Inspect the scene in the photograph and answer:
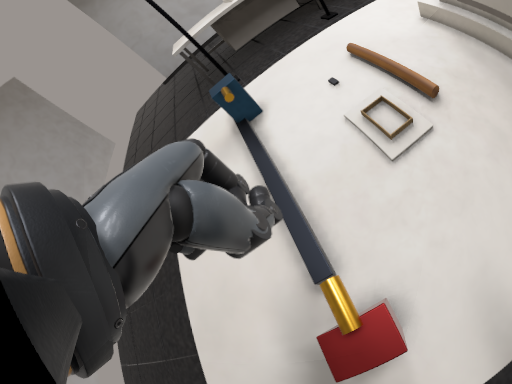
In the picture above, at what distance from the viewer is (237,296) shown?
1.350 feet

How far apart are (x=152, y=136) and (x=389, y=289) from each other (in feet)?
13.247

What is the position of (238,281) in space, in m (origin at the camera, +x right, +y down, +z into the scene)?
(-0.036, 0.185, 0.426)

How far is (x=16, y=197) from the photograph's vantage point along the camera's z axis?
3.0cm

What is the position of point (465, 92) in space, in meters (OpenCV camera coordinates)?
(0.444, -0.211, 0.277)

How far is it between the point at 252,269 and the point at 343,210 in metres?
0.210

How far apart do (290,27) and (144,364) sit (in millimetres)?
4481

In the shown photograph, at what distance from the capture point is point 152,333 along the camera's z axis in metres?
1.597

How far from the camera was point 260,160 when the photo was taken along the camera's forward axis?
49.7 cm

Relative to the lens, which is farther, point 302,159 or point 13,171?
point 13,171

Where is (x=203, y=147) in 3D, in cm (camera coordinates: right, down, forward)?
(-3.4, -2.9, 13.6)

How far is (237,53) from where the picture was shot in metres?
3.032

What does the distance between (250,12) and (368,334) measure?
11.330 ft

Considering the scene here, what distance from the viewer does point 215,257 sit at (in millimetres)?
488

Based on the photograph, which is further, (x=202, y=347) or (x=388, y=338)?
(x=202, y=347)

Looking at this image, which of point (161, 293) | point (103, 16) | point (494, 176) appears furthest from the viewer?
point (103, 16)

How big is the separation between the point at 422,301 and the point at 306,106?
49.3cm

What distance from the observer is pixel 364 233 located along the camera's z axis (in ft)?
1.070

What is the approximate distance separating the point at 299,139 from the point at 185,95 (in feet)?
11.861

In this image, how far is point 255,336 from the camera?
351 mm

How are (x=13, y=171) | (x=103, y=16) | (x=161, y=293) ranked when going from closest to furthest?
1. (x=161, y=293)
2. (x=13, y=171)
3. (x=103, y=16)

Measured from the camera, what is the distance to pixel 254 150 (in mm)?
523

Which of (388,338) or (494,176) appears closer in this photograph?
(388,338)
